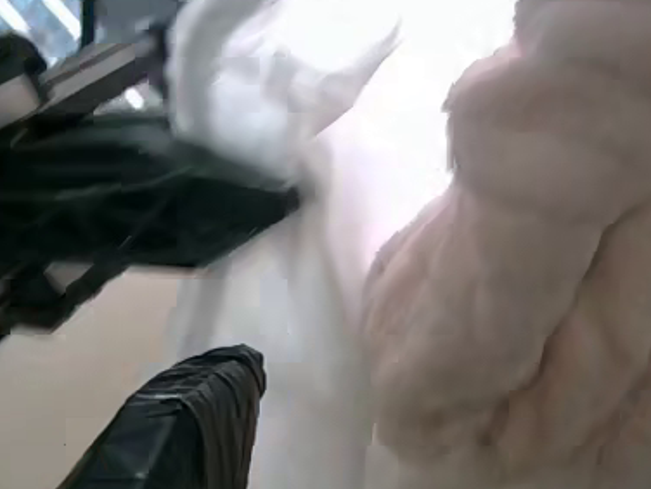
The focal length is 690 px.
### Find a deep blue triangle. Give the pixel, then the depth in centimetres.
This photo doesn't show any deep blue triangle.

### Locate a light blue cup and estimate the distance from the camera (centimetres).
I can't find the light blue cup in this picture.

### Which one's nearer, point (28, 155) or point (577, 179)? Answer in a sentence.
Comparing point (28, 155) with point (577, 179), the nearer to the camera is point (577, 179).

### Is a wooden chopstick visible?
No

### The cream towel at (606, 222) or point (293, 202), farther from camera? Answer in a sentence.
Comparing the cream towel at (606, 222) with point (293, 202), the object at greater depth is point (293, 202).

